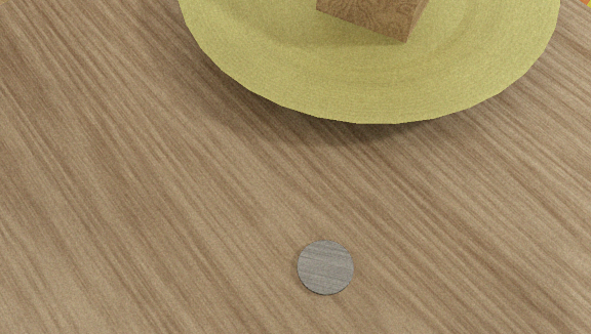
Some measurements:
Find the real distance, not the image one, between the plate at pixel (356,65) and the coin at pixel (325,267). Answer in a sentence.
I'd say 10.1 centimetres.
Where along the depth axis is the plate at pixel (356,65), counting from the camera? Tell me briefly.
About 25.2 centimetres from the camera.
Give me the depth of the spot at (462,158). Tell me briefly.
About 23.2 centimetres.
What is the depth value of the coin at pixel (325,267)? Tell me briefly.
Roughly 20.5 centimetres from the viewpoint.
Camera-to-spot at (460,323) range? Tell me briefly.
Roughly 19.7 centimetres.
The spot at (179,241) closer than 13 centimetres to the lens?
No.
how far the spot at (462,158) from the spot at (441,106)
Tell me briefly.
About 2.5 centimetres.
